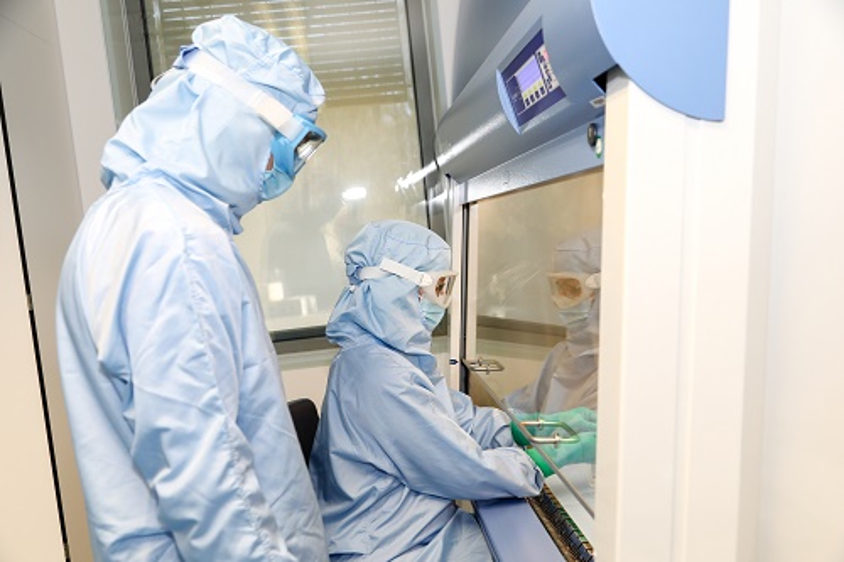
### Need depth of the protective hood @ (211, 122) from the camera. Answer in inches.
43.8 in

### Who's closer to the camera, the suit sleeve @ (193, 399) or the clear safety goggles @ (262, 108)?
The suit sleeve

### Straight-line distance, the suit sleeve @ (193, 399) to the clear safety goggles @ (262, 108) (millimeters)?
474 mm

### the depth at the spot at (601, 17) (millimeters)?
765 mm

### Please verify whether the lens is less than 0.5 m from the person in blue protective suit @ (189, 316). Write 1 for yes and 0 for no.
0

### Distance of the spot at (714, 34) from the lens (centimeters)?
79.0 cm

